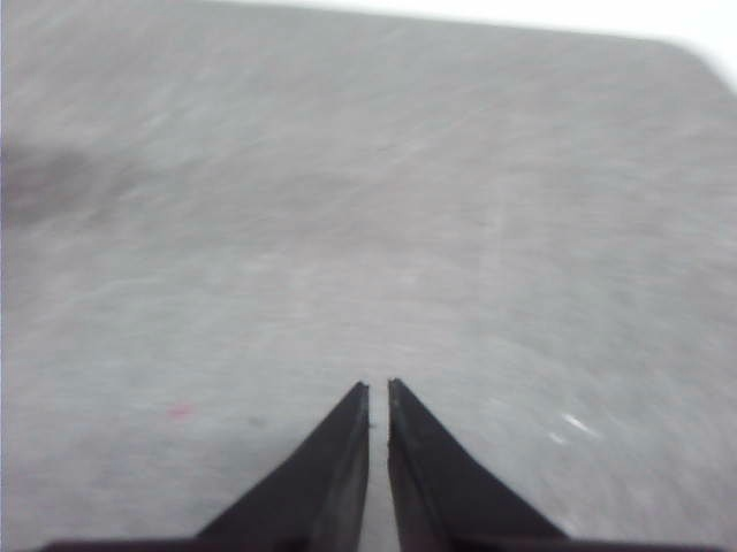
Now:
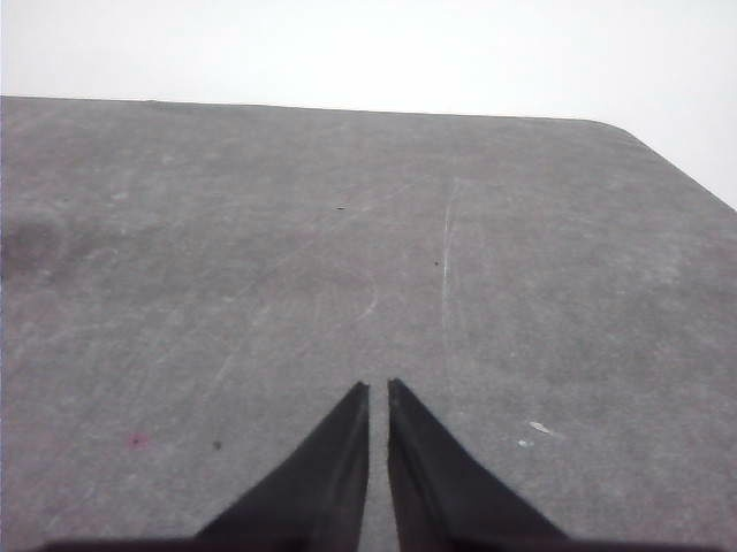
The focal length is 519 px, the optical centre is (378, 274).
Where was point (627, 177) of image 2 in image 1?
[702, 120]
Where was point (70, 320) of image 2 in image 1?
[111, 271]
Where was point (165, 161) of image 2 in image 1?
[200, 78]
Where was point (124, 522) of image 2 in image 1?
[170, 497]
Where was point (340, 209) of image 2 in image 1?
[384, 149]
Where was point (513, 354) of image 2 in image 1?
[555, 339]
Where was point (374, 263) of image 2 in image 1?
[417, 220]
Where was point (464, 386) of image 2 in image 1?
[502, 373]
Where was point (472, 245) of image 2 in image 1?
[523, 202]
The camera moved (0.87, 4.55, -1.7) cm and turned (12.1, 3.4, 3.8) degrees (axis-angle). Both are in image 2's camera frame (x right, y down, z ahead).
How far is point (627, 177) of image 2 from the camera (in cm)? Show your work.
Match in image 1: (702, 120)
Lens distortion: small
Without the rotation = (702, 120) rotated by (-12.1, -3.4, -3.8) degrees = (642, 219)
Disparity in y = 219 - 177 = 42 px
Pixels from centre = 219 - 274 = -55 px
Depth = (focal length * move down - pixels from centre * move ahead) / disparity = (519 * 4.55 - (-55) * (-1.7)) / 42 = (2361.45 - 93.5) / 42 = 2267.95 / 42 = 54.0 cm
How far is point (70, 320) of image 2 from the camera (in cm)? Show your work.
Match in image 1: (111, 271)
Lens distortion: small
Without the rotation = (111, 271) rotated by (-12.1, -3.4, -3.8) degrees = (67, 404)
Disparity in y = 404 - 320 = 84 px
Pixels from centre = 404 - 274 = 130 px
Depth = (focal length * move down - pixels from centre * move ahead) / disparity = (519 * 4.55 - 130 * (-1.7)) / 84 = (2361.45 - (-221)) / 84 = 2582.45 / 84 = 30.7 cm
